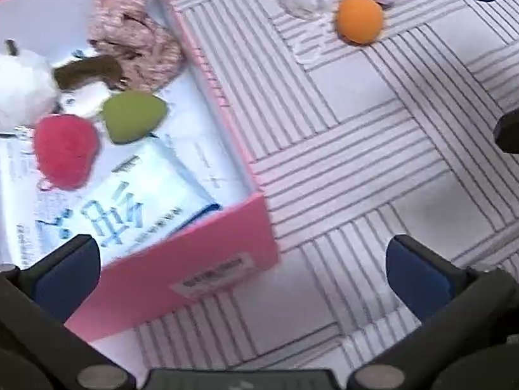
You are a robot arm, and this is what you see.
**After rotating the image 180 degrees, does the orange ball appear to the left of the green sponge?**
yes

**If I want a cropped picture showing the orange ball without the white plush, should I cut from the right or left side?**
left

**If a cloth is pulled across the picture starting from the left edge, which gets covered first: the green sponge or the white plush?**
the white plush

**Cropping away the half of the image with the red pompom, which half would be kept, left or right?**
right

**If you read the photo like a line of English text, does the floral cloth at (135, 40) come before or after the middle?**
before

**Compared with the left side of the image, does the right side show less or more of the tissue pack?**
less

